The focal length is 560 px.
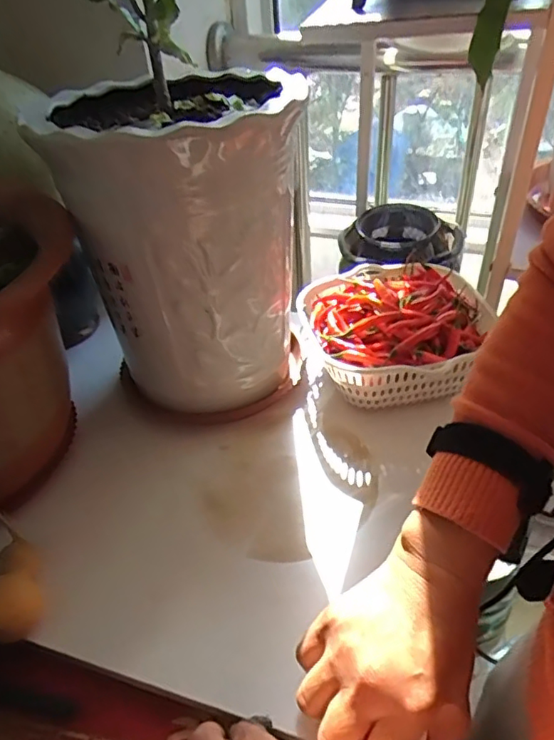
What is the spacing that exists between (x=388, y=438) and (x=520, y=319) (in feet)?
0.72

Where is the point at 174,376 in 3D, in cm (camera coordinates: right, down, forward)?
(-9.9, 0.7, 54.1)

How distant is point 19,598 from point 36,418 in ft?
0.48

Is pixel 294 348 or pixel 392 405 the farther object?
pixel 294 348

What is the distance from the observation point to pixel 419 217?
70.7cm

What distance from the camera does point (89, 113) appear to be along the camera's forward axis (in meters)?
0.52

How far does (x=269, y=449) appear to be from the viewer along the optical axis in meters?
0.55

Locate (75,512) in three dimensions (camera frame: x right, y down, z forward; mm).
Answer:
(-178, 126, 492)

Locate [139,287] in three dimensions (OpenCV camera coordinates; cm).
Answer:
(-11.8, -7.1, 47.8)

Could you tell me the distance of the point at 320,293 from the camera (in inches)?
25.38

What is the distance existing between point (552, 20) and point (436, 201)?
19.36 inches

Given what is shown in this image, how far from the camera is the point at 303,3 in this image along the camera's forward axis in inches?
31.24

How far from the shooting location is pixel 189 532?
1.586ft

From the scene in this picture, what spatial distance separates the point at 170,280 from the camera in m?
0.47

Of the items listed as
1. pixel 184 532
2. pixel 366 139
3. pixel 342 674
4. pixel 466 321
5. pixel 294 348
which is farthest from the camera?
pixel 366 139

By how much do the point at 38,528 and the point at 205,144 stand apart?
13.49 inches

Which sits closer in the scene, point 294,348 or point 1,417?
point 1,417

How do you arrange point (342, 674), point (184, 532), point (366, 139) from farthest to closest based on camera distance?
point (366, 139) > point (184, 532) > point (342, 674)

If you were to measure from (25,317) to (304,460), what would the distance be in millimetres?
276

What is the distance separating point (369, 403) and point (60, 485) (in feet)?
0.99

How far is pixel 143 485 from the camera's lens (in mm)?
521

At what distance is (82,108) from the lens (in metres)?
0.52
